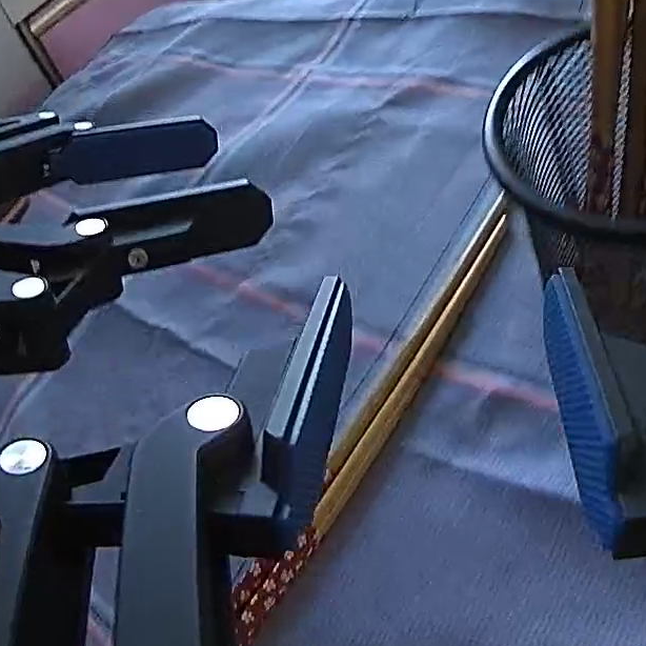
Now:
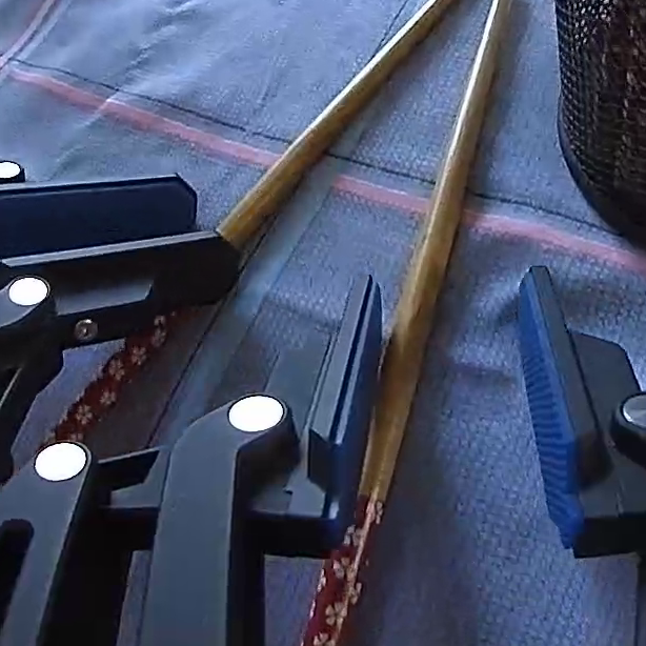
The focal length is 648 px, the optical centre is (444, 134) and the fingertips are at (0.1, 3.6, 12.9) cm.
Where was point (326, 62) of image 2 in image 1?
[399, 272]
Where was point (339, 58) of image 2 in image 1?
[407, 270]
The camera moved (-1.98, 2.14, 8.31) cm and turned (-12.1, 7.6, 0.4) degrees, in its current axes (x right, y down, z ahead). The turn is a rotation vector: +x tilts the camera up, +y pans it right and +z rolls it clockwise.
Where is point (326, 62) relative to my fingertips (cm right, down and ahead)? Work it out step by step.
In image 1: (399, 272)
Lens distortion: small
With the camera's turn undone = (399, 272) rotated by (12.1, -7.6, -0.4) degrees = (313, 135)
Disparity in y = 135 - 62 = 73 px
Pixels from centre = 135 - 134 = 1 px
Depth = (focal length · move down - pixels from centre · move ahead) / disparity = (648 · 2.14 - 1 · 8.31) / 73 = (1386.72 - 8.31) / 73 = 1378.41 / 73 = 18.9 cm
Right of the camera = (x - centre x) · depth / focal length = (326 - 444) · 18.9 / 648 = -3.4 cm
Down from the camera = (y - centre y) · depth / focal length = (62 - 134) · 18.9 / 648 = -2.1 cm
From the fingertips = (right, down, depth) - fingertips = (-3.4, -2.1, 18.9) - (0.1, 3.6, 12.9) = (-3.5, -5.7, 6.0) cm
Would closing now pinch that exact spot? no
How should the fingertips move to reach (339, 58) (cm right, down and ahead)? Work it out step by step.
In image 1: (407, 270)
Lens distortion: small
With the camera's turn undone = (407, 270) rotated by (12.1, -7.6, -0.4) degrees = (322, 133)
Disparity in y = 133 - 58 = 75 px
Pixels from centre = 133 - 134 = -1 px
Depth = (focal length · move down - pixels from centre · move ahead) / disparity = (648 · 2.14 - (-1) · 8.31) / 75 = (1386.72 - (-8.31)) / 75 = 1395.03 / 75 = 18.6 cm
Right of the camera = (x - centre x) · depth / focal length = (339 - 444) · 18.6 / 648 = -3.0 cm
Down from the camera = (y - centre y) · depth / focal length = (58 - 134) · 18.6 / 648 = -2.2 cm
From the fingertips = (right, down, depth) - fingertips = (-3.0, -2.2, 18.6) - (0.1, 3.6, 12.9) = (-3.1, -5.8, 5.7) cm
Would closing now pinch that exact spot? no
